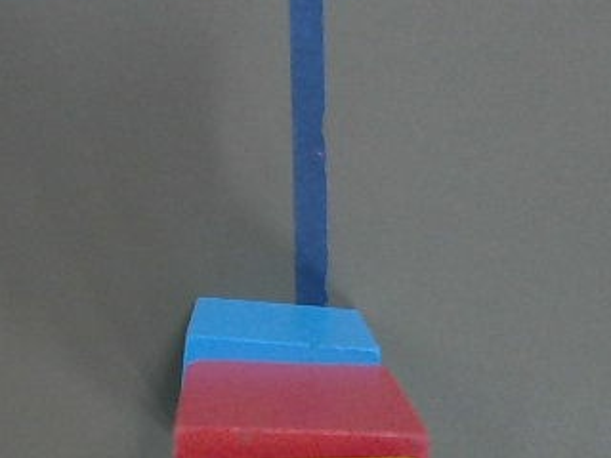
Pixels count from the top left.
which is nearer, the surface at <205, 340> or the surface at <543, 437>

The surface at <205, 340> is closer to the camera.

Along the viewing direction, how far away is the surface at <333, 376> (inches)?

8.2in.

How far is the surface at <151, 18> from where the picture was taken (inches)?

Depth: 10.0in.

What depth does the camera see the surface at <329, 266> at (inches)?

The depth is 10.5in.

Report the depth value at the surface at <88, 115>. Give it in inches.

Its depth is about 10.1in.

